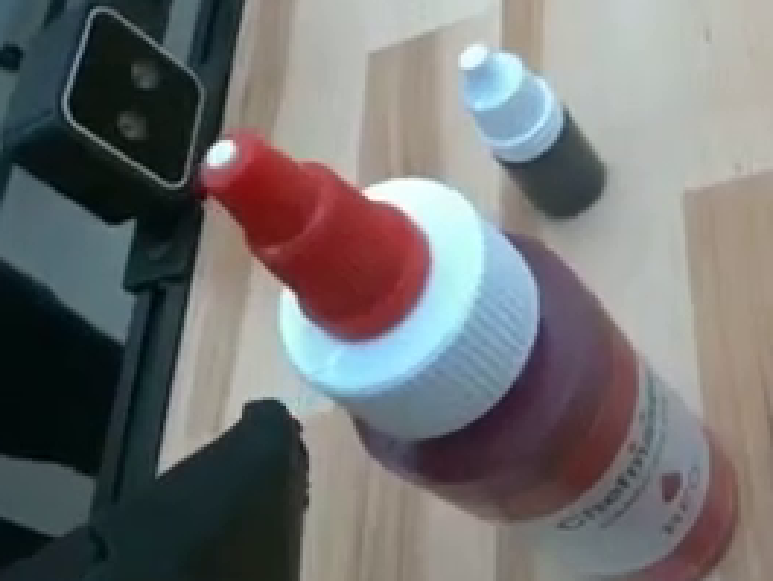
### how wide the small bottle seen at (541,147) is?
Somewhere near 1.6 centimeters.

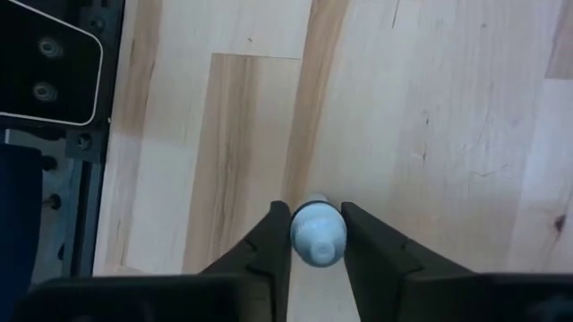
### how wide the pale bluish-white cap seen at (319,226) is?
Somewhere near 1.9 centimeters.

